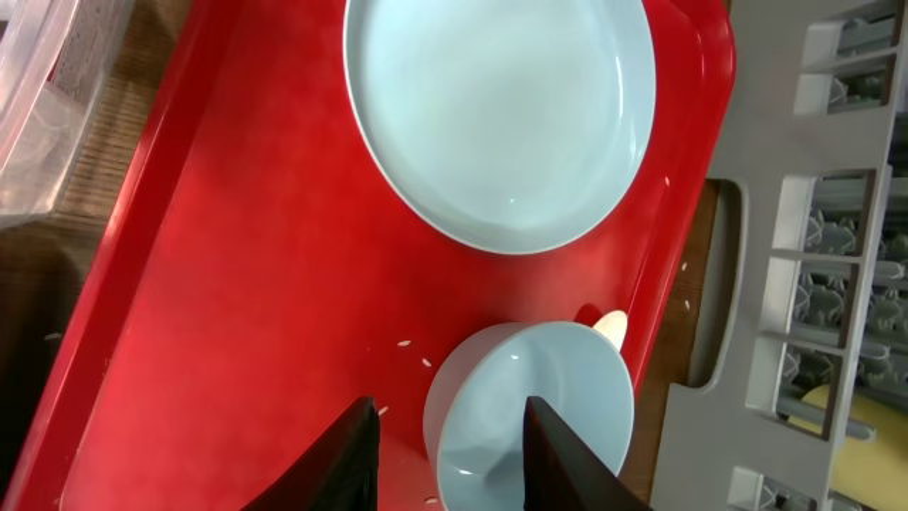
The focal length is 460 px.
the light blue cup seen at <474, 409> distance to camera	25.8 cm.
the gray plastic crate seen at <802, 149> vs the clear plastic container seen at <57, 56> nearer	The clear plastic container.
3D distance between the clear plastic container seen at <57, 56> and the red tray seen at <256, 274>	11.6 cm.
